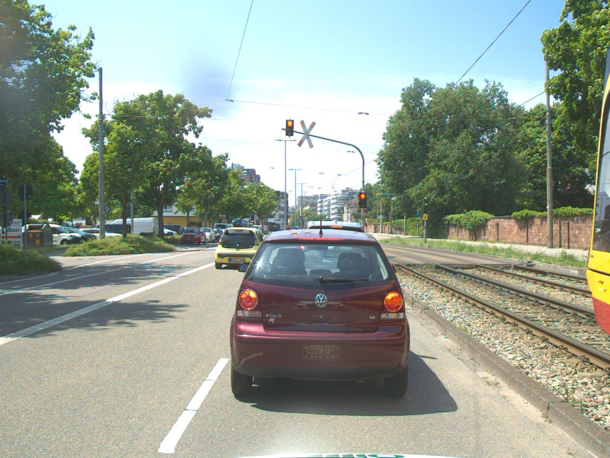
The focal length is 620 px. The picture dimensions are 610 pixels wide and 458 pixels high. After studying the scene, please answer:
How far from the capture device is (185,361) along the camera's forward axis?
22.7 feet

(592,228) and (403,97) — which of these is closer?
(592,228)

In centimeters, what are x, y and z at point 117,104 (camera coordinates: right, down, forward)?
(-1274, -802, 4212)

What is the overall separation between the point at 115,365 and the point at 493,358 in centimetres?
419

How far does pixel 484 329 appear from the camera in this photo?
30.8 feet

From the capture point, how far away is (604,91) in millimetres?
6203

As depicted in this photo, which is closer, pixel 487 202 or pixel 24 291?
pixel 24 291

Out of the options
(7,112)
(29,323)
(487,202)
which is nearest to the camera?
(29,323)

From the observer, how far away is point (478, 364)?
23.4 ft

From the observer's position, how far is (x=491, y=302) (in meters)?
12.9

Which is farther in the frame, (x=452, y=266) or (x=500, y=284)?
(x=452, y=266)

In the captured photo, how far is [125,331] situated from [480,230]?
48.6m

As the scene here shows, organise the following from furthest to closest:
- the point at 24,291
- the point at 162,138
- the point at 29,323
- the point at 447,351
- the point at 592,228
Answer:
the point at 162,138 > the point at 24,291 > the point at 29,323 > the point at 447,351 > the point at 592,228

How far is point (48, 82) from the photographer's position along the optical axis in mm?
20875

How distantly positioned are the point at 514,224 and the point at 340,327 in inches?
1670

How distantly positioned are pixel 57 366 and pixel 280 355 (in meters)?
3.05

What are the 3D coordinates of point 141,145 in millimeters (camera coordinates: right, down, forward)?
(-11074, -5346, 41986)

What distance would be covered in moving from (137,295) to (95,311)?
264cm

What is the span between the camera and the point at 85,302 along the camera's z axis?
40.1 ft

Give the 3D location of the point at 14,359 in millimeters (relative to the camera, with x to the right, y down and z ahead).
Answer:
(-3261, 1393, 7025)

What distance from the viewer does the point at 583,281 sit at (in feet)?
22.3

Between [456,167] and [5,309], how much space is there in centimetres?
6150

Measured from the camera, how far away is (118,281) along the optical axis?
17173 mm
